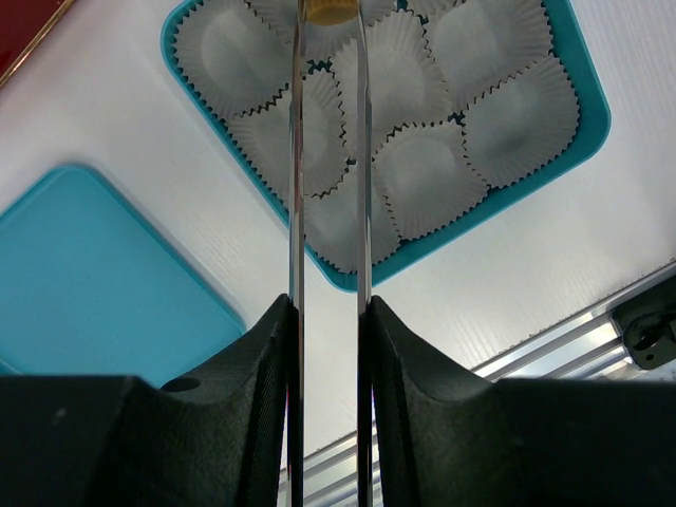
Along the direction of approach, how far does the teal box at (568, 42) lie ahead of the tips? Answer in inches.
The approach depth from the fingertips to the teal box at (568, 42) is about 5.7 inches.
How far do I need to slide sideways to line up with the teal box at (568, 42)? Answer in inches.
The arm's lateral step to align the jaws with the teal box at (568, 42) is 5.0 inches to the right.
